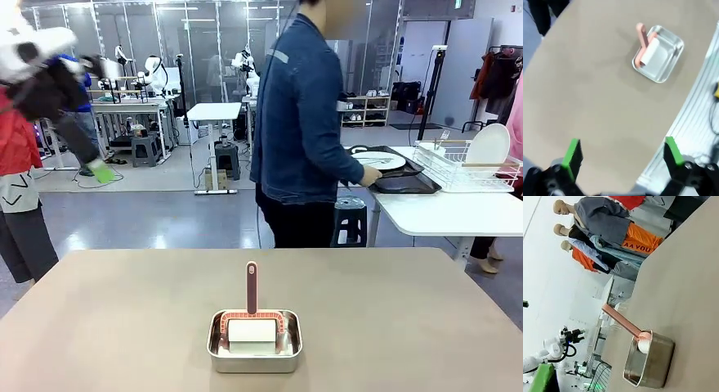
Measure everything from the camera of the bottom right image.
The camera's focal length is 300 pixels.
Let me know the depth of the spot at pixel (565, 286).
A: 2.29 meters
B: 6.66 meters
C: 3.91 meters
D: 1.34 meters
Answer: C
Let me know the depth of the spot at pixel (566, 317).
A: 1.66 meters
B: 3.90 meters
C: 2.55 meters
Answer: B
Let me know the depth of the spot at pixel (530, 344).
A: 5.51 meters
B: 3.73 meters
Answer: B
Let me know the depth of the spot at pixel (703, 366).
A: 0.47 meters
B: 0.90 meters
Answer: A
